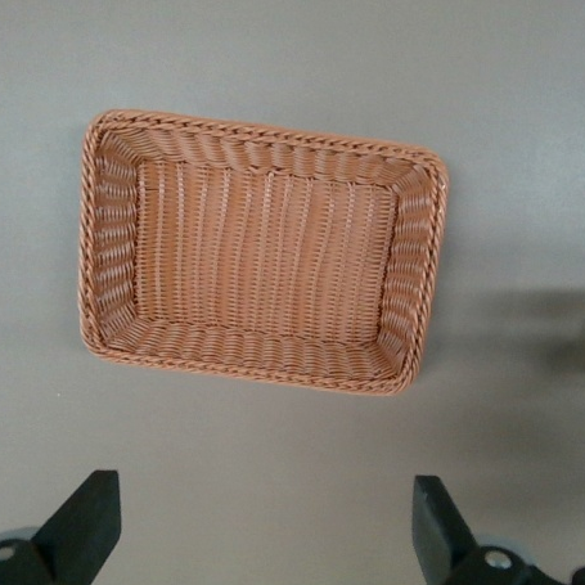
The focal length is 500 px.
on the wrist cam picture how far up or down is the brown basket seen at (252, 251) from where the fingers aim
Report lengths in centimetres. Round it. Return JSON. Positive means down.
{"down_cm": -10}
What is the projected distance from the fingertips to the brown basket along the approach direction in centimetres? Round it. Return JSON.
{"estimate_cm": 38}
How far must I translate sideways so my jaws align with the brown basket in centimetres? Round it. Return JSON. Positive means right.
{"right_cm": -4}
